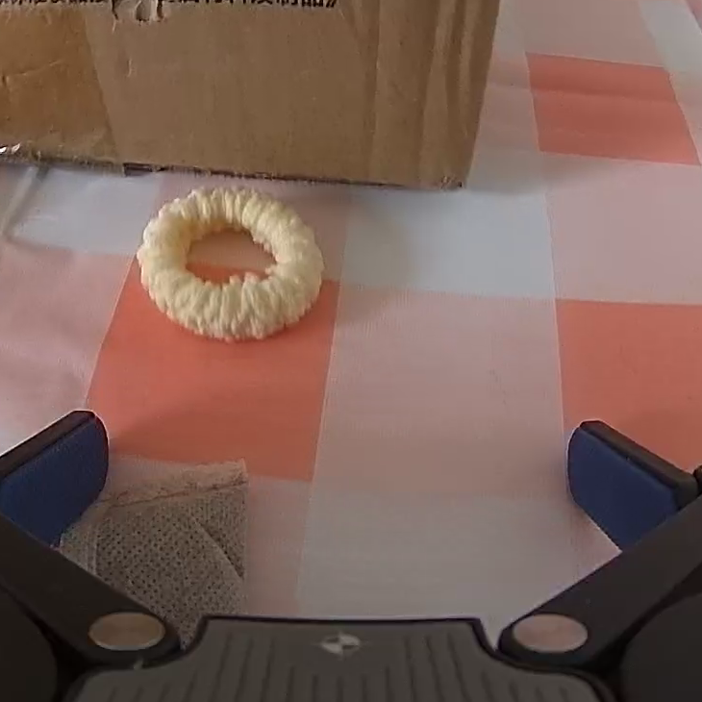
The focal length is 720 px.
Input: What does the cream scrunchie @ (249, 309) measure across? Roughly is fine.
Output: roughly 4 centimeters
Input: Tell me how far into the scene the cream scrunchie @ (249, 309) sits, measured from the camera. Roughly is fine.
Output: roughly 16 centimeters
